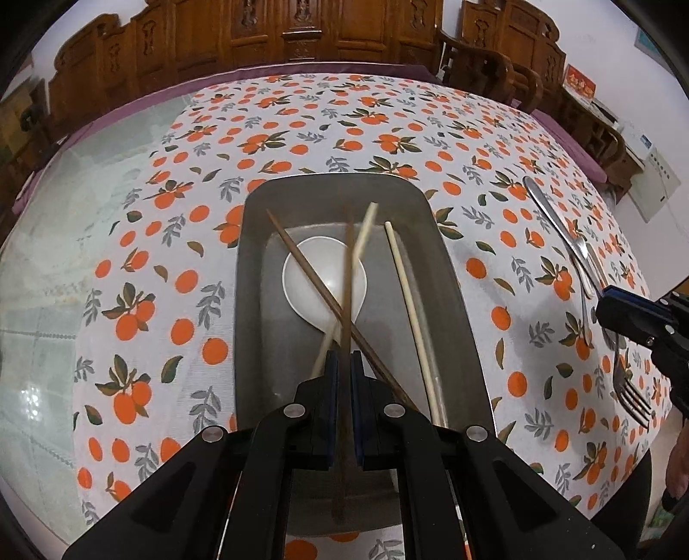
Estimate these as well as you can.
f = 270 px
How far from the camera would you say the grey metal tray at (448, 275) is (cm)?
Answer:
15.2 centimetres.
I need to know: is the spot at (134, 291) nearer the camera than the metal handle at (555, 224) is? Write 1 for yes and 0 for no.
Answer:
0
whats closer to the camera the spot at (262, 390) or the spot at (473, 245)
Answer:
The spot at (262, 390).
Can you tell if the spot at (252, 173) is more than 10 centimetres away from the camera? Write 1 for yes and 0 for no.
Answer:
1
